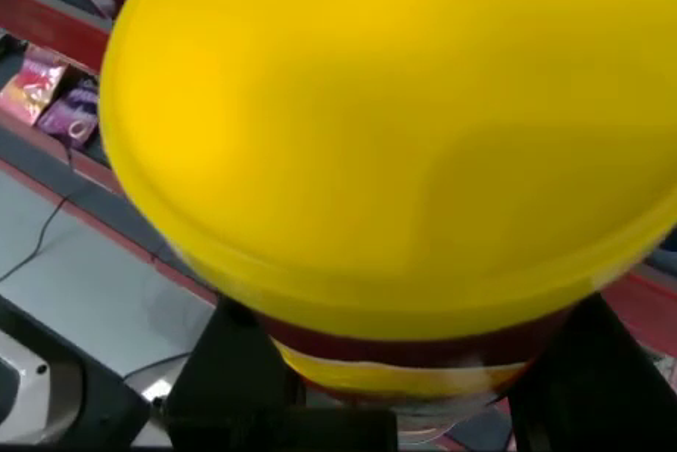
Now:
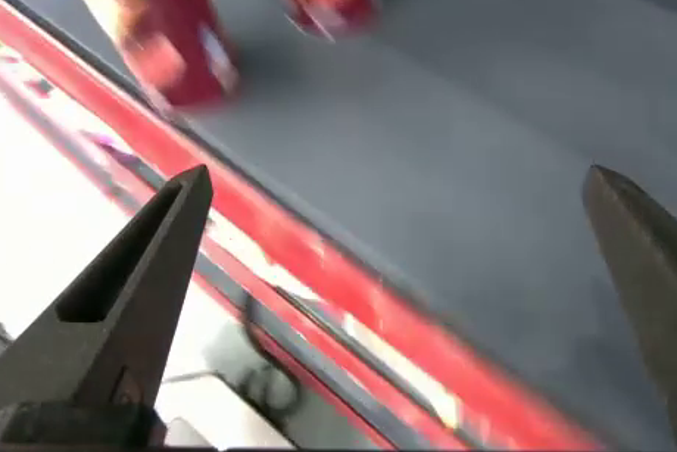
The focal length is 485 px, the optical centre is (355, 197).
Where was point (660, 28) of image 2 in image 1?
out of view
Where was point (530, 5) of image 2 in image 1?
out of view
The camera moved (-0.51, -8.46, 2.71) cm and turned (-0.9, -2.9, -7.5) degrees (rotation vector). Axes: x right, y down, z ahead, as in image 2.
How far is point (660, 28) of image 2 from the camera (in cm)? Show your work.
In image 1: out of view, so can't triangulate
Depth by eye: about 33.8 cm
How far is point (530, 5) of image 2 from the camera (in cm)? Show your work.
In image 1: out of view, so can't triangulate
Depth by eye: about 35.1 cm
